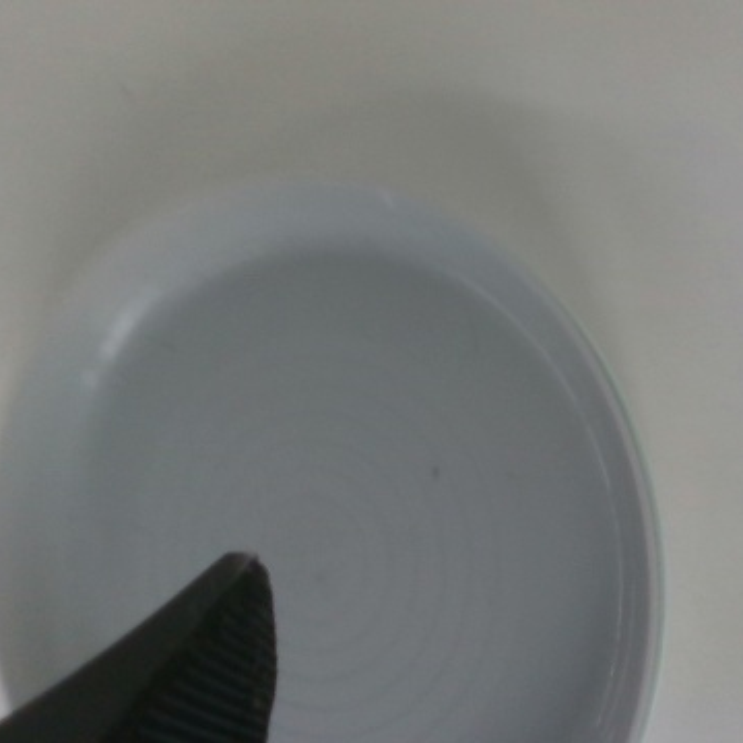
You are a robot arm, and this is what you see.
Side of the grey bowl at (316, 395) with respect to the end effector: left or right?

Left.

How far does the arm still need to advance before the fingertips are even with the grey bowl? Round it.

Roughly 13 cm.

